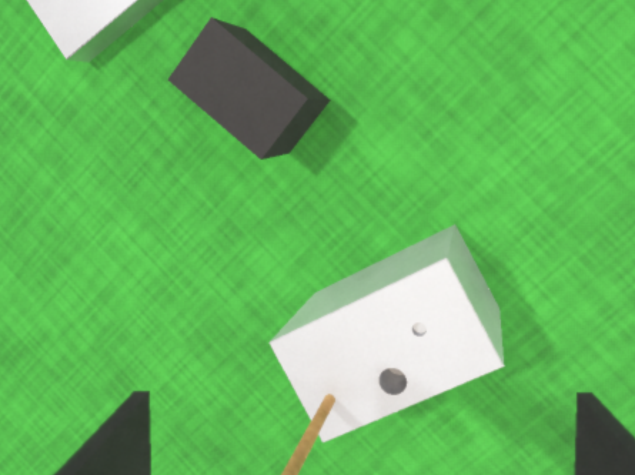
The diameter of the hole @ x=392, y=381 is 1.0 centimeters.
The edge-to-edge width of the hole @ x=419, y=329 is 0.5 centimeters.
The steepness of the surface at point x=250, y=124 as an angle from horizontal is 0 degrees.
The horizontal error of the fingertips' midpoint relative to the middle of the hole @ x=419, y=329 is 0.7 centimeters.
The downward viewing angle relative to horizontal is 71 degrees.
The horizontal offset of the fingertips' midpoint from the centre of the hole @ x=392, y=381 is 2.7 centimeters.
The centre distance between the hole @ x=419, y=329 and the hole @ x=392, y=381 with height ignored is 2.2 centimeters.
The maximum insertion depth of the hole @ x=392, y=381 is 1.8 centimeters.
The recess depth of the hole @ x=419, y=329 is 0.4 centimeters.
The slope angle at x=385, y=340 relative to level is 0 degrees.
